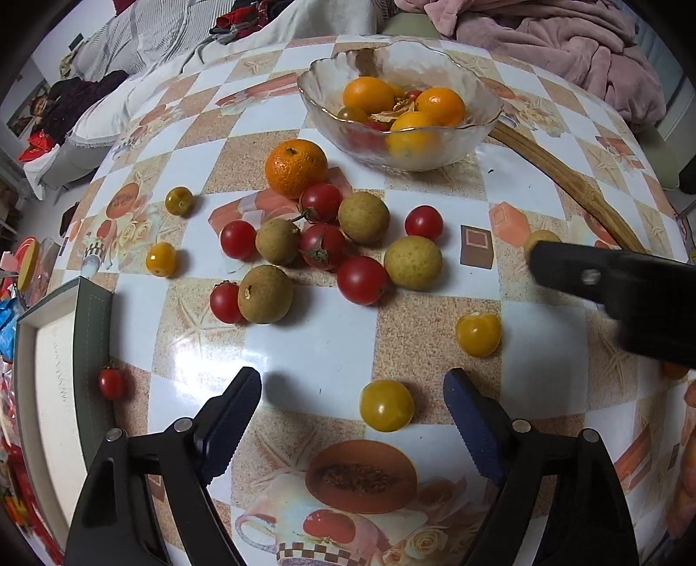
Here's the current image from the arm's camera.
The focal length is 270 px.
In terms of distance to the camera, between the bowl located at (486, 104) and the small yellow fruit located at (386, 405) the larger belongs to the bowl.
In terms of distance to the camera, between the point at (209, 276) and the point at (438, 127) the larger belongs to the point at (209, 276).
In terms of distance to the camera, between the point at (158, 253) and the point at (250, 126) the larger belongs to the point at (250, 126).
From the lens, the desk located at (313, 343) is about 0.128m away.
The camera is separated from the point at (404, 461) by 0.107m.
